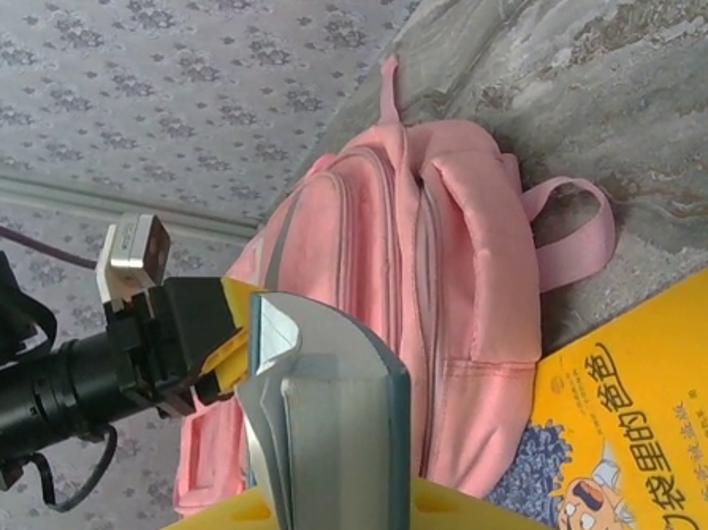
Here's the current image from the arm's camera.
From where the camera is, is the bag at <412, 258> the more distant one compared to the yellow picture book at <681, 448>?
A) Yes B) No
-> A
What is the distance between the camera and the surface at <414, 526>?
A) 46 mm B) 74 mm
-> B
In this image, is the surface at <130, 386> over 100 mm away from the camera?
A) No B) Yes
-> B
Depth reading at the surface at <92, 22>?
A) 639 mm B) 303 mm C) 1347 mm
-> A
Which one's further back, the surface at <689, 22> or the surface at <360, 416>?
A) the surface at <360, 416> B) the surface at <689, 22>
-> B
Camera distance of the surface at <591, 514>?
A) 208 mm B) 298 mm
-> B
